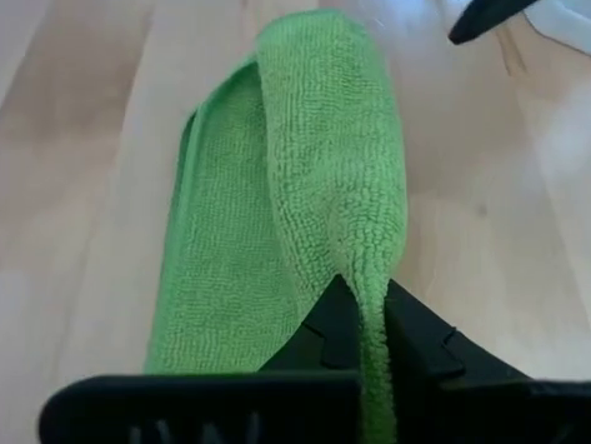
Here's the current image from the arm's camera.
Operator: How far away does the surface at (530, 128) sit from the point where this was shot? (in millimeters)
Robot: 254
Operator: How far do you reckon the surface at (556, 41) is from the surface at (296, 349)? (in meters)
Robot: 0.367
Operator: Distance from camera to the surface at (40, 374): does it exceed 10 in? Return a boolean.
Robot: false
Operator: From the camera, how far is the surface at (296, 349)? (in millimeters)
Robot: 65
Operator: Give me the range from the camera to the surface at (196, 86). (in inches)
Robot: 8.2
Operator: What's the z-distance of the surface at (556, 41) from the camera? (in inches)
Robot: 12.3
